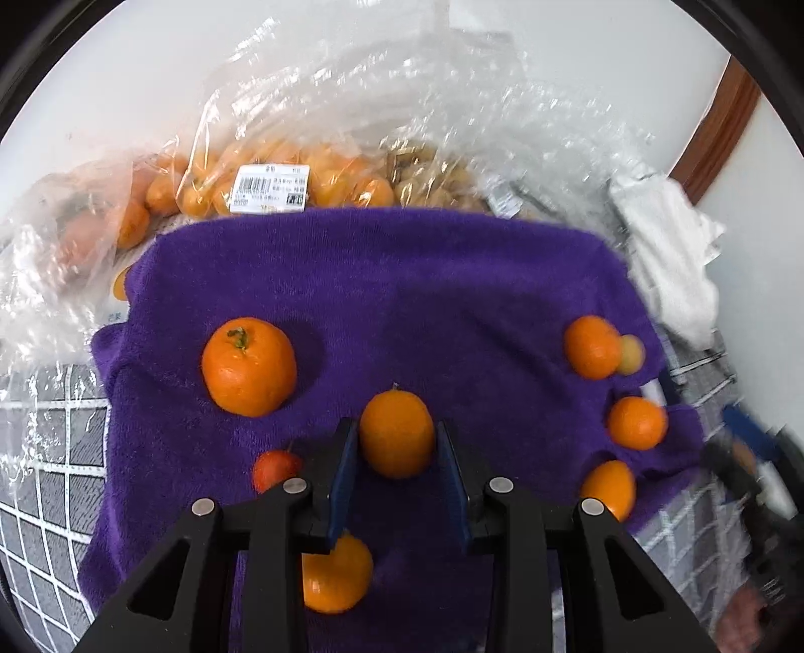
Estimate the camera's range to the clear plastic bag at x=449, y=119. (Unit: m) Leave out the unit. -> 0.205
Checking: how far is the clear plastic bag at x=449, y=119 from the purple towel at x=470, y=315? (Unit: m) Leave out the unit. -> 0.174
